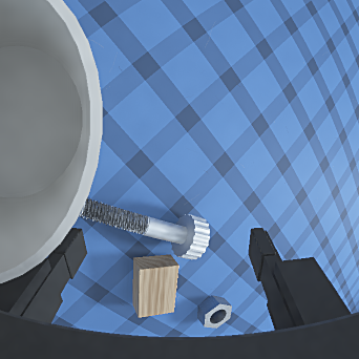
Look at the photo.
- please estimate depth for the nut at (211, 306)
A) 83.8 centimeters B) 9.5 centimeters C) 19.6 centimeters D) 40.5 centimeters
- C)
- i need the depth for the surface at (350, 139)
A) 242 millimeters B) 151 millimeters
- A)
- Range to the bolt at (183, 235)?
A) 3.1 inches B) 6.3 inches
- B)
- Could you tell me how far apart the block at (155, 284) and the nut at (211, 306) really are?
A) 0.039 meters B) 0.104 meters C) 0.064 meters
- C)
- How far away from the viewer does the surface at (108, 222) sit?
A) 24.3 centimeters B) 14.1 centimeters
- B)
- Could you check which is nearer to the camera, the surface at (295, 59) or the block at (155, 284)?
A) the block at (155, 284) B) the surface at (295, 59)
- A)
